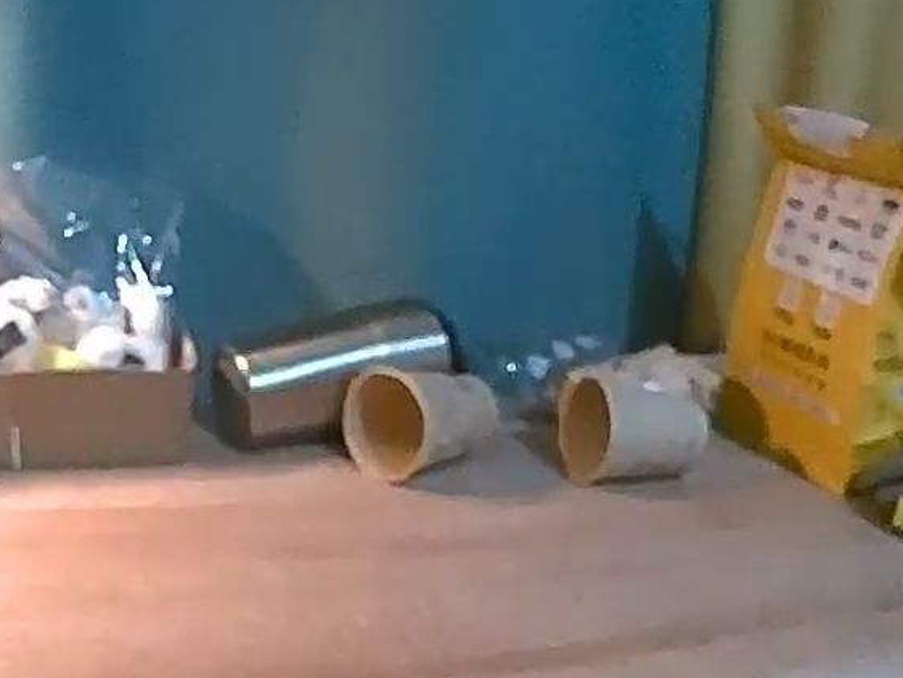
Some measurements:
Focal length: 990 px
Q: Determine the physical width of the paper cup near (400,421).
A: Roughly 6.5 centimeters.
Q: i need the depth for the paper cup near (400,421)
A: About 63.3 centimeters.
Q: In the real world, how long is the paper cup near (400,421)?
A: 10.0 centimeters.
